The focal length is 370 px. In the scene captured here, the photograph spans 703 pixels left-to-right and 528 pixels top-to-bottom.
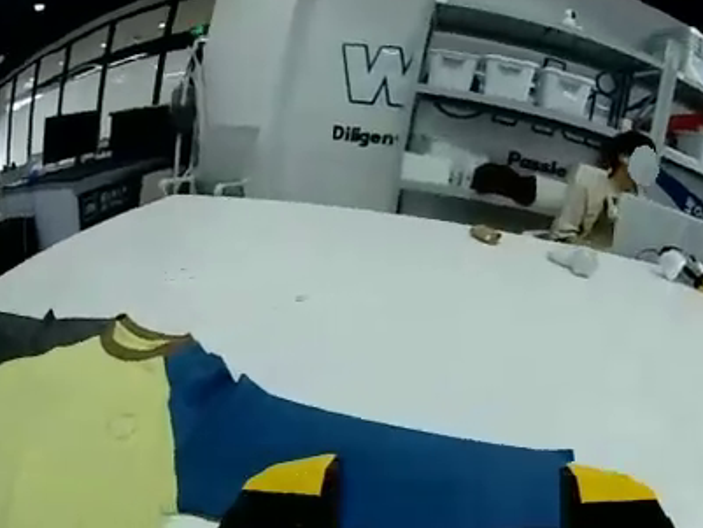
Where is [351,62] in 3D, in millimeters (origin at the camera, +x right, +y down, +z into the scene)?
(-74, -1440, 2387)

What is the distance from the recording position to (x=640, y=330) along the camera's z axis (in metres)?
0.470

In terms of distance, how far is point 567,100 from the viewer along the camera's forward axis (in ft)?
5.373

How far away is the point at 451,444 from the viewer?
27.3 centimetres

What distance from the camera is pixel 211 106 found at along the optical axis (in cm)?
236.1

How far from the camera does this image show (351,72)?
2.413 m

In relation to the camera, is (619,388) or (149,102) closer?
(619,388)

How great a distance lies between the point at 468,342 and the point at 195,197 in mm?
1011

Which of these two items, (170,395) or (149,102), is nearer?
(170,395)

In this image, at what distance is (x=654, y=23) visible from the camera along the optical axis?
5.585ft

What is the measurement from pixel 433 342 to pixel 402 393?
4.13 inches

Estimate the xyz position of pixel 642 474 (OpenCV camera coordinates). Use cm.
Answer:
(24.7, 18.6, 21.1)

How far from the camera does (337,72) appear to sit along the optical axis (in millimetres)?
2429

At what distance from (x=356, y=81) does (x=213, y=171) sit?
1.155 meters

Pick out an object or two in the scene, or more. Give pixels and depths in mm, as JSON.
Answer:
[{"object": "blue sleeve", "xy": [383, 463], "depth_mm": 254}]

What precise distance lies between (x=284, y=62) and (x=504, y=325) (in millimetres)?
2439

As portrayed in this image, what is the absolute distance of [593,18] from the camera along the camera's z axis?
6.091ft

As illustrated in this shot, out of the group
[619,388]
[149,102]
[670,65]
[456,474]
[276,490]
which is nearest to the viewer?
[276,490]
